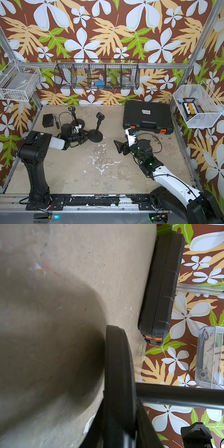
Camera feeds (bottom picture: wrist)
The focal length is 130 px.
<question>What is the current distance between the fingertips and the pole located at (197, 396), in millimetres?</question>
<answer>65 millimetres</answer>
